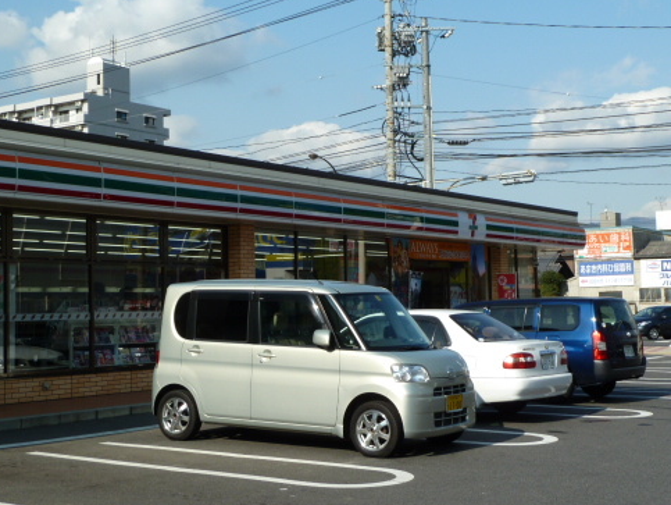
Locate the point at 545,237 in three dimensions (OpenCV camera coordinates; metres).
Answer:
(6.26, -0.46, 28.95)

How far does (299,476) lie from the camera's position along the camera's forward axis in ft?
30.8

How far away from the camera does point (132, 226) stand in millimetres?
17375

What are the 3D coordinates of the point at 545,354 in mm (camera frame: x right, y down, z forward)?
(2831, 1368, 13118)

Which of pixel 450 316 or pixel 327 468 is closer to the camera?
pixel 327 468

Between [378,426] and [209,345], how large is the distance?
8.22 feet

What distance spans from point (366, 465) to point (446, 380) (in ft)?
4.42

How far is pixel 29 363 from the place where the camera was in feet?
51.1

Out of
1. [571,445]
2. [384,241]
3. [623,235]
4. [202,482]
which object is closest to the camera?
[202,482]

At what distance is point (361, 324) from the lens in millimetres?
10891

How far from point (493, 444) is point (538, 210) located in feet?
61.2

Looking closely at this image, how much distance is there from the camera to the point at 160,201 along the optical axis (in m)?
16.4

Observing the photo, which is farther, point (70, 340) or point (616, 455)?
point (70, 340)

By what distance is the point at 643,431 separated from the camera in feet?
39.5

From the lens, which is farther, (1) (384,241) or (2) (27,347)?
(1) (384,241)

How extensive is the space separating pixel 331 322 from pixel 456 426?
70.4 inches

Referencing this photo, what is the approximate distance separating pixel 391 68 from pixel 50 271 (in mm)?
20012

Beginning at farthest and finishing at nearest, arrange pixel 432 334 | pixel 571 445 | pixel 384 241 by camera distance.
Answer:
pixel 384 241, pixel 432 334, pixel 571 445

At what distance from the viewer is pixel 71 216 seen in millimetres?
16277

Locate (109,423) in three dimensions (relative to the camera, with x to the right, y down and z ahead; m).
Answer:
(-3.24, 2.45, 13.80)

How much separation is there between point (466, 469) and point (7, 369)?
28.1 ft

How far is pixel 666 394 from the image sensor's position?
54.6 ft

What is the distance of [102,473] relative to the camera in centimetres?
965
